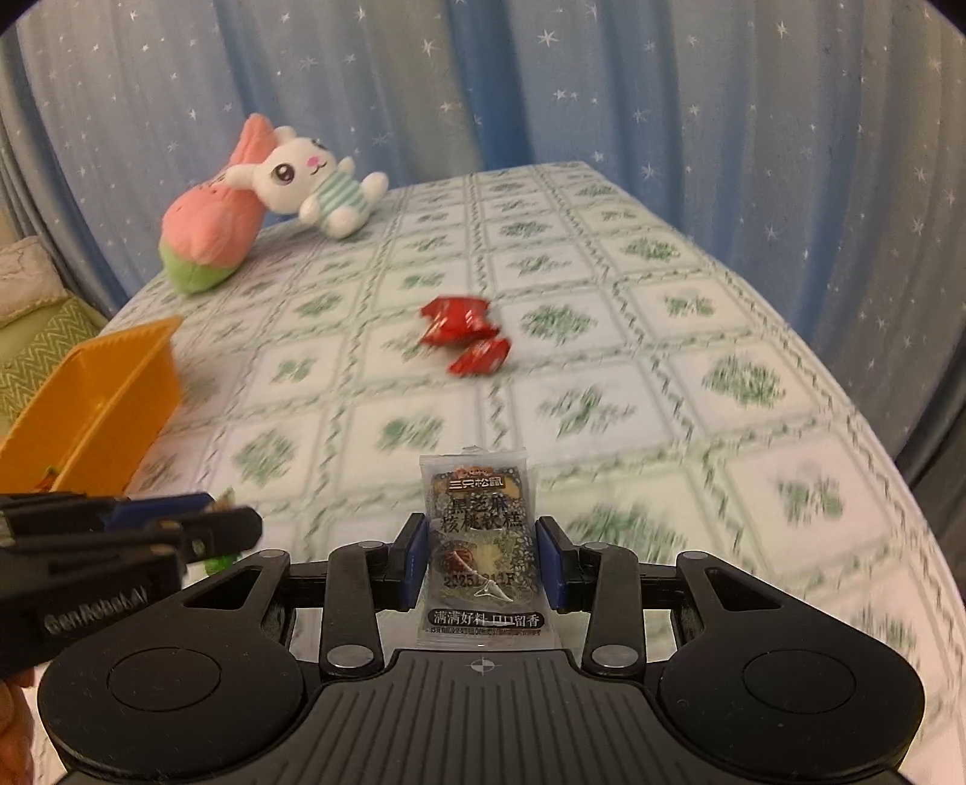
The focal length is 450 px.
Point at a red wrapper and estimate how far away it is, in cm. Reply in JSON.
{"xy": [484, 358], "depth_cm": 27.3}
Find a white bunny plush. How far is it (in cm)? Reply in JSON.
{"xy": [300, 178], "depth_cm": 45.4}
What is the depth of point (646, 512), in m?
0.196
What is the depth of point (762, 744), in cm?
3.5
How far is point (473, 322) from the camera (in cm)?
29.0
